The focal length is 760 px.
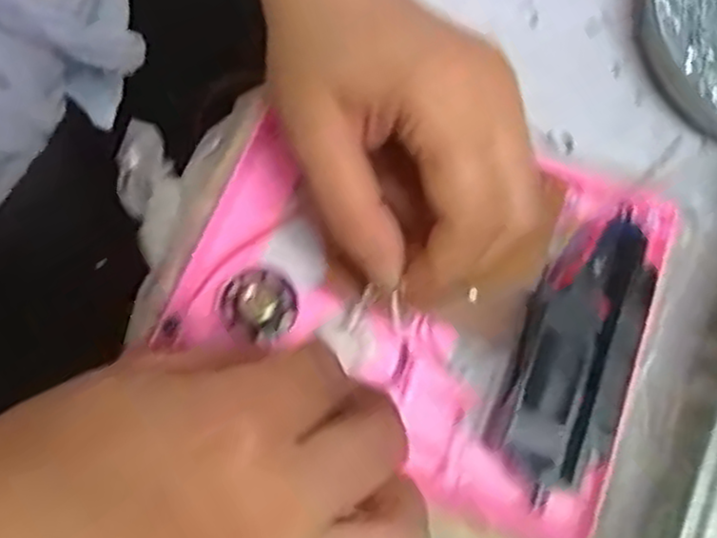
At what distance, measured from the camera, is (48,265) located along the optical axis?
0.397 m

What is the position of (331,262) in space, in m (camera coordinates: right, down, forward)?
(-0.011, -0.004, 0.293)

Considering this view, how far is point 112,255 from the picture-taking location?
1.338 feet

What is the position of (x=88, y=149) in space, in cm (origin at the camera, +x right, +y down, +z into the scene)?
(-14.8, -6.7, 40.9)

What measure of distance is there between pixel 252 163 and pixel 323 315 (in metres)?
0.066

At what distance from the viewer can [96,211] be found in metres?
0.410

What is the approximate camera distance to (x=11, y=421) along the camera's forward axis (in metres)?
0.194

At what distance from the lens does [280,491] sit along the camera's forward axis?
0.198 metres

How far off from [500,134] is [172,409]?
0.126 metres

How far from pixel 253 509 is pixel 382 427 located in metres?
0.048

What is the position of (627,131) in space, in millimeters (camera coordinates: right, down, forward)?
(124, -65, 349)

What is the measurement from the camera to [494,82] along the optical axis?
242 mm

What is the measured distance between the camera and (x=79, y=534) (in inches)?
7.42

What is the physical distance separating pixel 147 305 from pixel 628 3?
0.855 feet

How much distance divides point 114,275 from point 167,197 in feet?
0.386

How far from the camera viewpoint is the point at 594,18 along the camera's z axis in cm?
36.0

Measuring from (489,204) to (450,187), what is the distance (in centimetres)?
1.5

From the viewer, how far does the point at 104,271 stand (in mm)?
406
